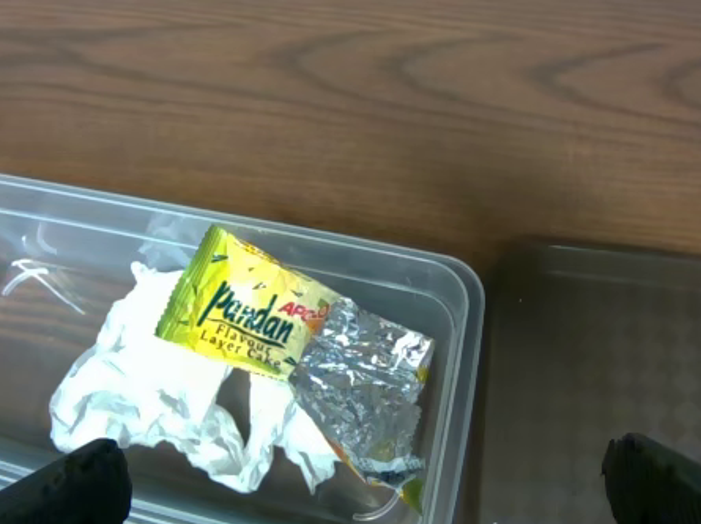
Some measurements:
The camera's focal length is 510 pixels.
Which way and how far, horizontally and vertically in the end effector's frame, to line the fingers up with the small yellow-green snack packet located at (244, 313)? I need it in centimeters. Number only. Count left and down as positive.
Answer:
[5.5, 4.7]
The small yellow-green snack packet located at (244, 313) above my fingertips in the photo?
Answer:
yes
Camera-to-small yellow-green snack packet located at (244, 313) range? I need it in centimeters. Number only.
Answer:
24.1
